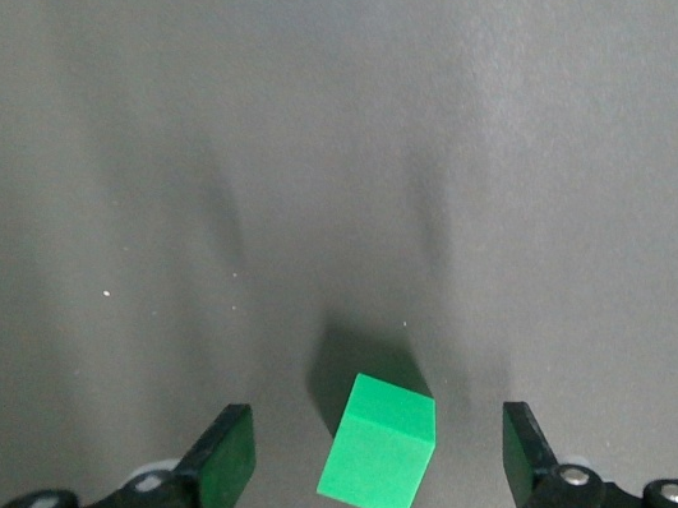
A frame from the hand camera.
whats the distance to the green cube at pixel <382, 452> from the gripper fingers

14 millimetres.

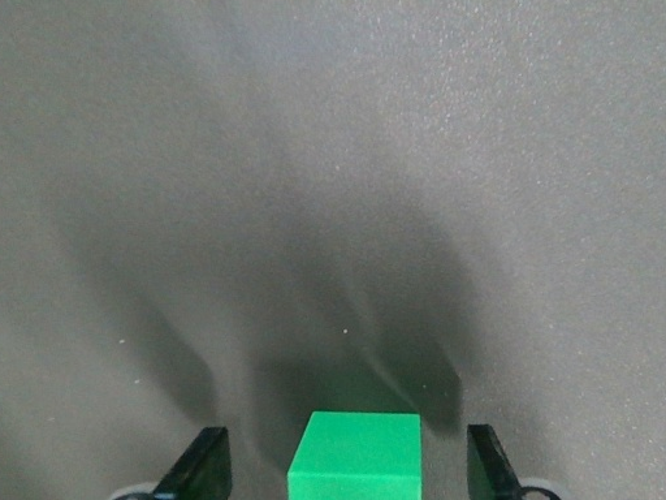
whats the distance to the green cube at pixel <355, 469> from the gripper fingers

40 millimetres.

